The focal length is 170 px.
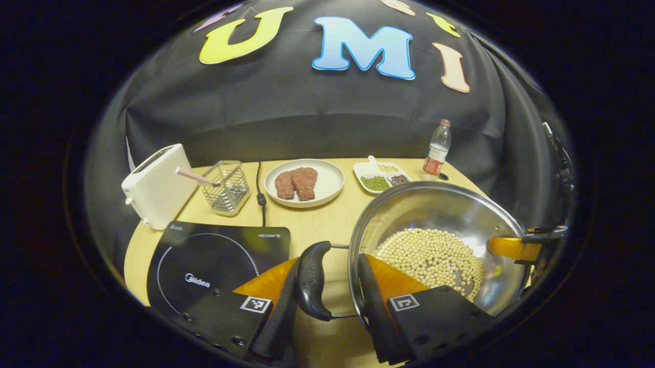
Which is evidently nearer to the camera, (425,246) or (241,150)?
(425,246)

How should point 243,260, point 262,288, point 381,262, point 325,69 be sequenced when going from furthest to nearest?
point 325,69, point 243,260, point 381,262, point 262,288

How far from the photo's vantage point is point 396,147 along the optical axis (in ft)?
1.934

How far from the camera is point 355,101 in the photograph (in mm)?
471

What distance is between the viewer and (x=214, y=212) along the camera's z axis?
35.0cm

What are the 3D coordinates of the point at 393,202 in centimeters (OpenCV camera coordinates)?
(8.5, 2.2, 20.2)

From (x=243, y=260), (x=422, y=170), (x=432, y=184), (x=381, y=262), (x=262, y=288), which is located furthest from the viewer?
(x=422, y=170)

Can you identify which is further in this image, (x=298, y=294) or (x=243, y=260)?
(x=243, y=260)

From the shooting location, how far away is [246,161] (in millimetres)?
571

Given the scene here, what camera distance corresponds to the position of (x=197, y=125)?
16.68 inches

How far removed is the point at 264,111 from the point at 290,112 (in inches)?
3.52

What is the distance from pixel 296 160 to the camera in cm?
50.6

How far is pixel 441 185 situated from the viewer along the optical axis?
0.211 m

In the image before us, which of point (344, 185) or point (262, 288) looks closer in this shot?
point (262, 288)

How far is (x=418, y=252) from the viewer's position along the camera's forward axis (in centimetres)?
19.0

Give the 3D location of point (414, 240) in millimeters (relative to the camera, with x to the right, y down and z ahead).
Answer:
(129, 91, 208)

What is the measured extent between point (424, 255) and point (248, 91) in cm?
64.9

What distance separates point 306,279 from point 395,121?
608 mm

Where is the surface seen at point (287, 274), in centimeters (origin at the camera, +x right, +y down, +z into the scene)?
(-3.1, 7.5, 10.6)

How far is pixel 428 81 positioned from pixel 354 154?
1.535 feet

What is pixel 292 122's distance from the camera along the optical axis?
0.499 metres

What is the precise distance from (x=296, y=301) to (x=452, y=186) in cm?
26.8

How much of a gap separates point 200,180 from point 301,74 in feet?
1.471
